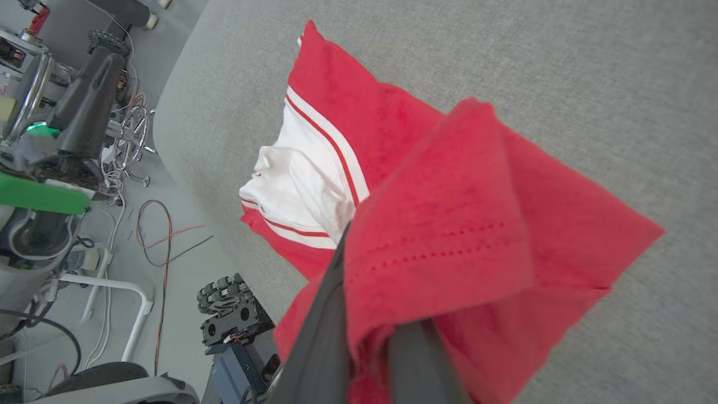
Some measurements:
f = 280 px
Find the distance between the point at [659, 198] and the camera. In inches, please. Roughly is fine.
4in.
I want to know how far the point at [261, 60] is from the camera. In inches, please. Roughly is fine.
11in.
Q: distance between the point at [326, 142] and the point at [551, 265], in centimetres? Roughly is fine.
15cm.
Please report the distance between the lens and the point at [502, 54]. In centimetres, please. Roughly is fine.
16cm.
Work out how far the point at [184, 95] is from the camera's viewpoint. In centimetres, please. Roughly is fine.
39cm.
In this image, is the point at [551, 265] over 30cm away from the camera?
No.
